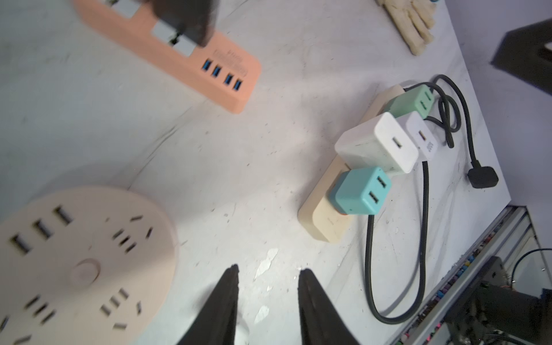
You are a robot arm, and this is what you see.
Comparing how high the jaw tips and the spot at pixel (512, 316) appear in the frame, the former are higher.
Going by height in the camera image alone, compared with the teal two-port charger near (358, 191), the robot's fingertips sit lower.
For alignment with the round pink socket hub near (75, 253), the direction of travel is left.
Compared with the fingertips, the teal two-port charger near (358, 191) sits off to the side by 7.9 centimetres to the right.
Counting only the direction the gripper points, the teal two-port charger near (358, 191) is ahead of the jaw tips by 8.8 centimetres.
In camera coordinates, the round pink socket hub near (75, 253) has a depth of 12.8 centimetres.
